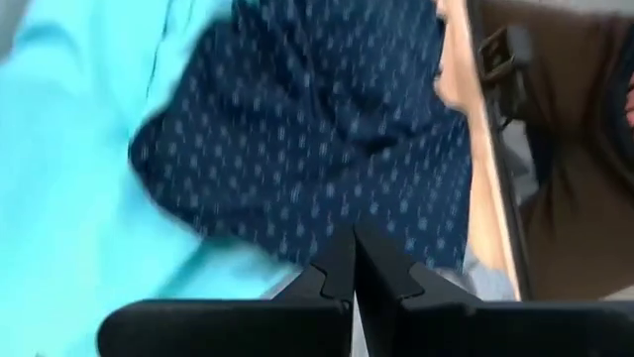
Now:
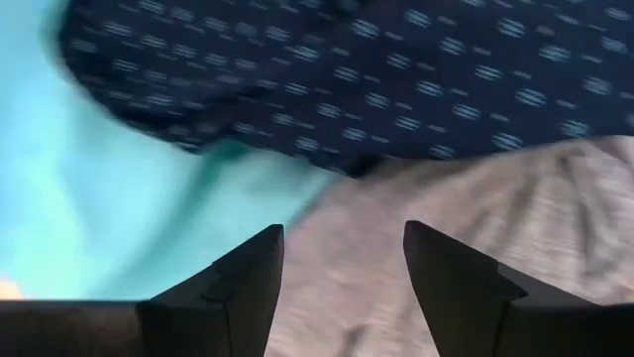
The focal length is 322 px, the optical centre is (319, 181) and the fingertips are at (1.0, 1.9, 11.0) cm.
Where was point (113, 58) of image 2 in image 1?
[165, 169]
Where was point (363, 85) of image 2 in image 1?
[325, 220]
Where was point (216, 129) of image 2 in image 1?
[222, 226]
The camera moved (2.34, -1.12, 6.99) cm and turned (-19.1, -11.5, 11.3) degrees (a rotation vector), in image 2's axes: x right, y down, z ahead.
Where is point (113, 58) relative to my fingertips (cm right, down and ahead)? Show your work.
In image 1: (165, 169)
Lens distortion: small
With the camera's turn undone = (165, 169) rotated by (19.1, 11.5, -11.3) degrees = (223, 86)
Shift in x = 223 - 113 = 110 px
Pixels from centre = 223 - 319 = -96 px
Depth = (focal length · move right - pixels from centre · move ahead) / shift = (322 · 2.34 - (-96) · 6.99) / 110 = (753.48 - (-671.04)) / 110 = 1424.52 / 110 = 13.0 cm
Right of the camera ≈ -8.5 cm
Down from the camera ≈ -5.0 cm
Offset = (right, down, depth) - fingertips = (-8.5, -5.0, 13.0) - (1.0, 1.9, 11.0) = (-9.5, -6.9, 2.0) cm
Between the fingers? no
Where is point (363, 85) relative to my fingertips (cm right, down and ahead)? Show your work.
In image 1: (325, 220)
Lens distortion: small
With the camera's turn undone = (325, 220) rotated by (19.1, 11.5, -11.3) degrees = (389, 103)
Shift in x = 389 - 363 = 26 px
Pixels from centre = 389 - 319 = 70 px
Depth = (focal length · move right - pixels from centre · move ahead) / shift = (322 · 2.34 - 70 · 6.99) / 26 = (753.48 - 489.3) / 26 = 264.18 / 26 = 10.2 cm
Right of the camera = (x - centre x) · depth / focal length = (363 - 319) · 10.2 / 322 = 1.4 cm
Down from the camera = (y - centre y) · depth / focal length = (85 - 181) · 10.2 / 322 = -3.0 cm
Offset = (right, down, depth) - fingertips = (1.4, -3.0, 10.2) - (1.0, 1.9, 11.0) = (0.4, -4.9, -0.8) cm
Between the fingers? no
